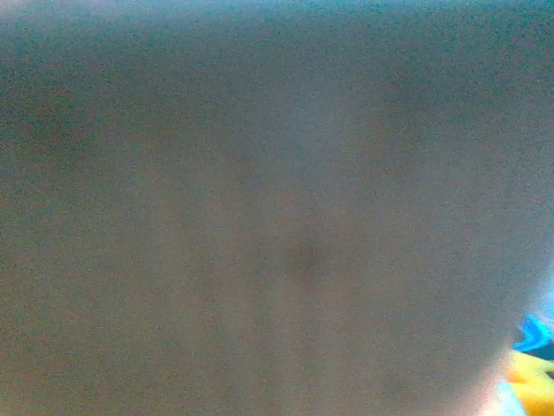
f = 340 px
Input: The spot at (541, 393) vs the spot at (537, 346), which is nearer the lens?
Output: The spot at (541, 393).
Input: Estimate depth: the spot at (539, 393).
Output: Roughly 0.057 m.
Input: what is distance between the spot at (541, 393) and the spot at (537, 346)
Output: Roughly 0.345 m.
